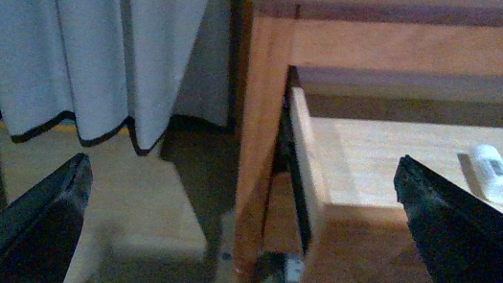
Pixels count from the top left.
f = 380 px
Operator: Please give the horizontal and the vertical move that line up the jaws with the medicine bottle.
Robot: Slide 0.22 m right and 0.14 m down.
Operator: What advance is still needed to bring the fingertips level with the medicine bottle?
Robot: The medicine bottle is 0.15 m ahead.
